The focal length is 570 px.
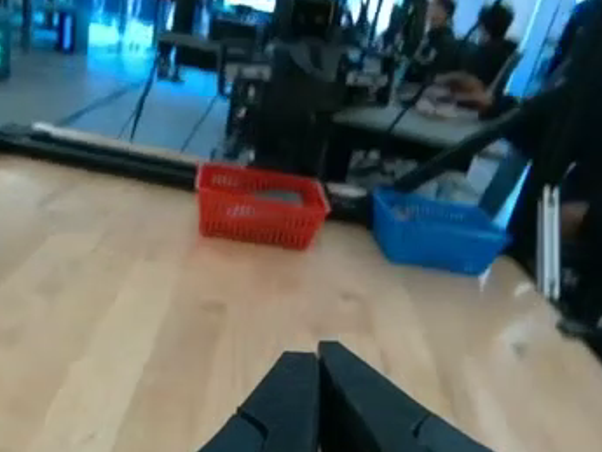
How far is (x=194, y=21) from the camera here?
132.4 centimetres

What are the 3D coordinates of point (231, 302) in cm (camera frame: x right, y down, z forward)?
(-6.5, 7.1, 51.2)

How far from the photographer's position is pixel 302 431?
2.71 inches

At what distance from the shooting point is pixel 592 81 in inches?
28.10

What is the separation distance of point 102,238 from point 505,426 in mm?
413

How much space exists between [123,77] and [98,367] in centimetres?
472.6

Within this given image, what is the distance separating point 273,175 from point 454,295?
260 mm

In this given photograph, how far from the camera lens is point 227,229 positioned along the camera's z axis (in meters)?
0.638

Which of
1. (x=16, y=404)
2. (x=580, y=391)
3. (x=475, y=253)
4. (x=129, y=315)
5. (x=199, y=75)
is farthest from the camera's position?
(x=199, y=75)

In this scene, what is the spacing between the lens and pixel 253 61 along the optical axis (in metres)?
0.592

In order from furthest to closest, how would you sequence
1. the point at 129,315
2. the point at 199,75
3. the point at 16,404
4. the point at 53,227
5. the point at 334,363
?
1. the point at 199,75
2. the point at 53,227
3. the point at 129,315
4. the point at 16,404
5. the point at 334,363

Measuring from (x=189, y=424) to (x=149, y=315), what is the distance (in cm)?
13.2

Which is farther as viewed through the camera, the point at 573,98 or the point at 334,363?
the point at 573,98

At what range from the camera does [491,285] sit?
692mm

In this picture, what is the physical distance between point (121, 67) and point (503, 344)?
467.1 centimetres

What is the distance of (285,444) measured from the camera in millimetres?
65

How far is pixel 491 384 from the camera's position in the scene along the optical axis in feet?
1.585

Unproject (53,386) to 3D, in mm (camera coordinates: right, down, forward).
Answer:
(-165, 107, 358)

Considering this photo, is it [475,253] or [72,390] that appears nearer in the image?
[72,390]

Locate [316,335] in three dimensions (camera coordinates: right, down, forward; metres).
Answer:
(0.013, 0.097, 0.494)

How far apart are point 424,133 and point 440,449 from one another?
1.177 m

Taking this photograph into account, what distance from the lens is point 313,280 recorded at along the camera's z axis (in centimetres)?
59.3

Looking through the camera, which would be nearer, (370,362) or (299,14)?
(370,362)
